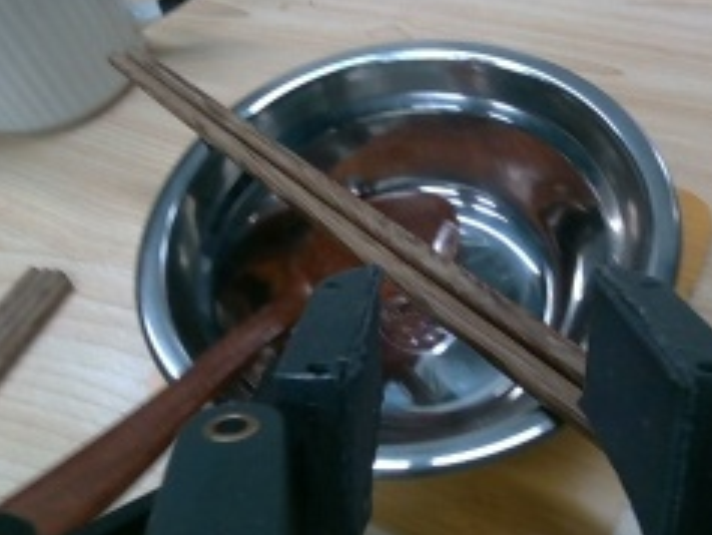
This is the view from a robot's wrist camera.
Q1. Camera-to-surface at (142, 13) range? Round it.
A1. Roughly 29 cm from the viewpoint.

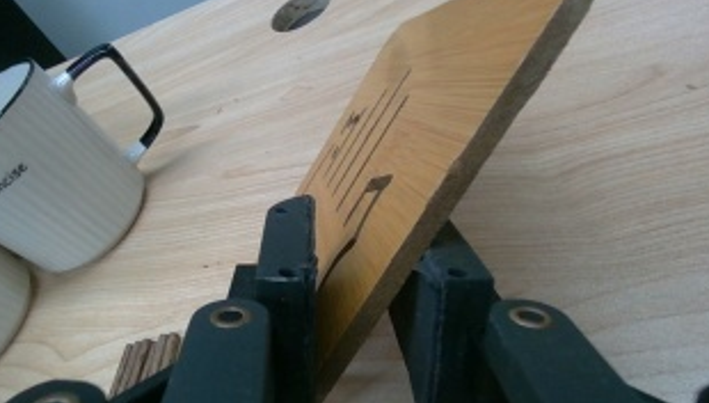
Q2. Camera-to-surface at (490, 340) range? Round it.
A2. Roughly 7 cm from the viewpoint.

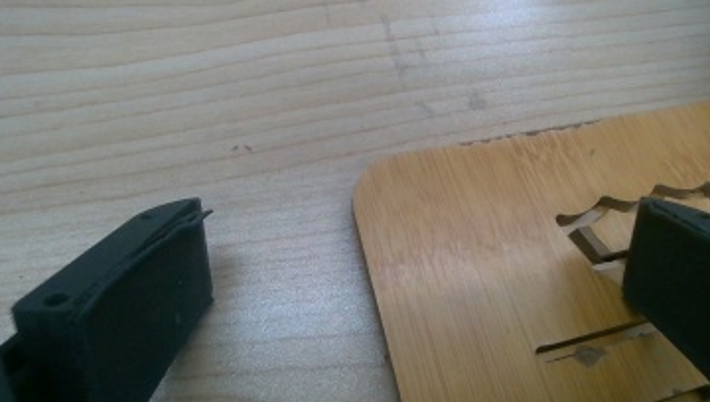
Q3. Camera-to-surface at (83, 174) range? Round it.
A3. Roughly 11 cm from the viewpoint.

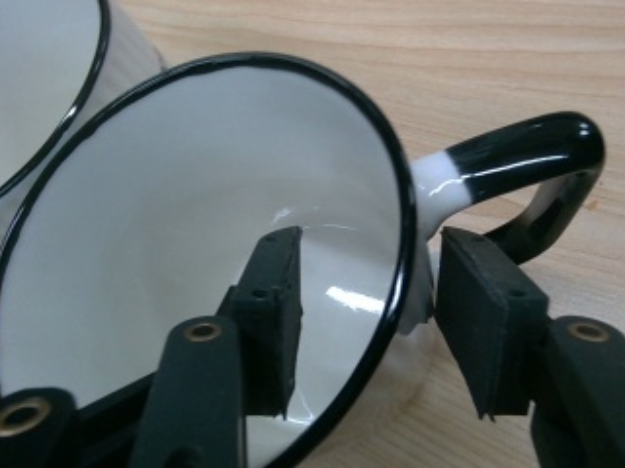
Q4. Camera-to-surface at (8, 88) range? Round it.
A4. Roughly 14 cm from the viewpoint.

